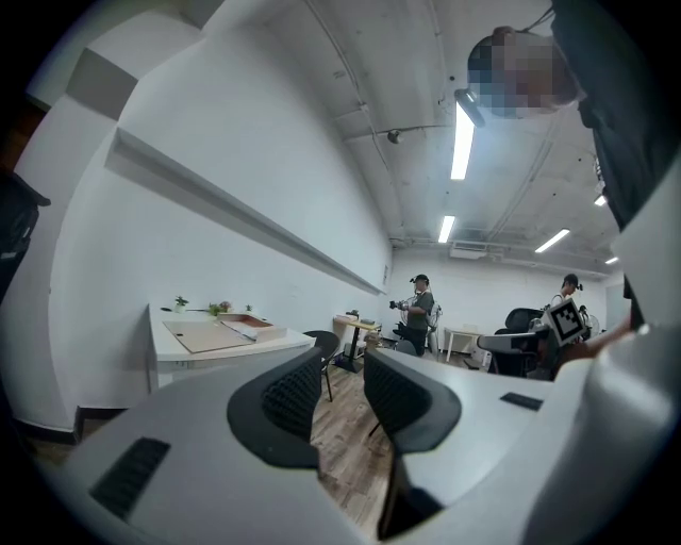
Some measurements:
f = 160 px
<question>Looking at this photo, what's the depth of the folder at (208, 336) (meters)? Roughly is fine.</question>
<answer>approximately 0.5 m</answer>
<question>Looking at this photo, what's the depth of the surface at (442, 229) (meters)? Roughly is fine.</question>
<answer>approximately 3.0 m</answer>
<question>Looking at this photo, what's the depth of the surface at (362, 399) (meters)? Roughly is fine.</question>
<answer>approximately 1.5 m</answer>
<question>Looking at this photo, what's the depth of the surface at (370, 150) (meters)? Roughly is fine.</question>
<answer>approximately 2.0 m</answer>
<question>Looking at this photo, what's the depth of the surface at (289, 285) (meters)? Roughly is fine.</question>
<answer>approximately 1.5 m</answer>
<question>Looking at this photo, what's the depth of the surface at (372, 260) (meters)? Roughly is fine.</question>
<answer>approximately 3.3 m</answer>
<question>Distance from camera to the surface at (278, 308): does it exceed 2 m?</question>
<answer>nope</answer>
